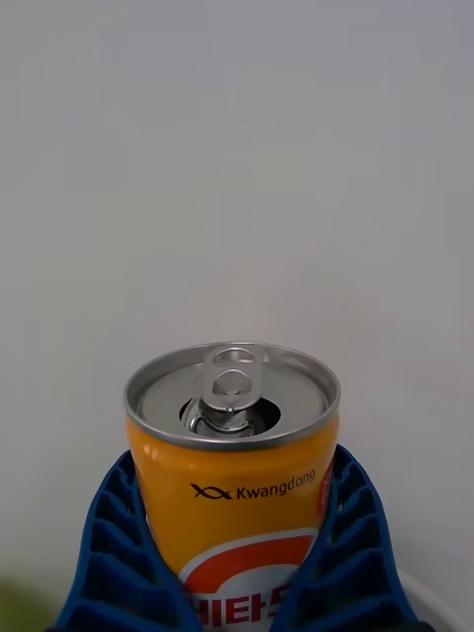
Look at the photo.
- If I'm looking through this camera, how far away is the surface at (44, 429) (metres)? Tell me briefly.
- 0.214 metres, roughly.
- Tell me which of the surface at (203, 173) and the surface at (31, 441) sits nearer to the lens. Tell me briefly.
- Going with the surface at (203, 173).
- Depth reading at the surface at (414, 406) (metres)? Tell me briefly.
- Roughly 0.205 metres.
